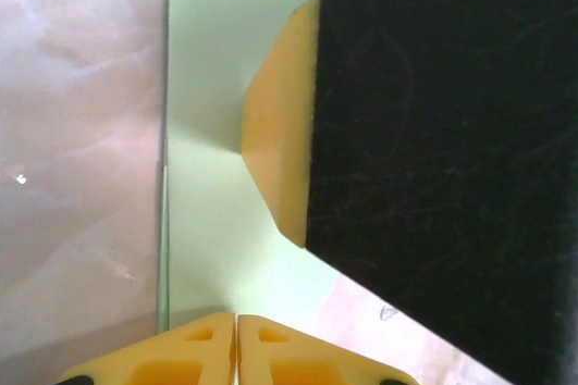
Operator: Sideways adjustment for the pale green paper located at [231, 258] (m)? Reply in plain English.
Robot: It comes to 0.002 m to the left.
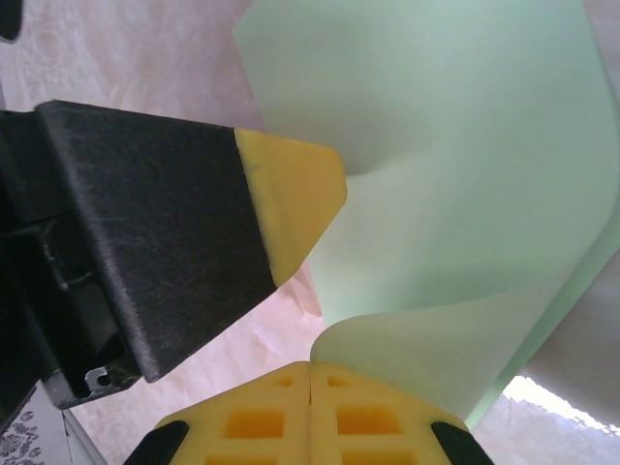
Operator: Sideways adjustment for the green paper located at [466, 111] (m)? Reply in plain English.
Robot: It comes to 0.038 m to the right.
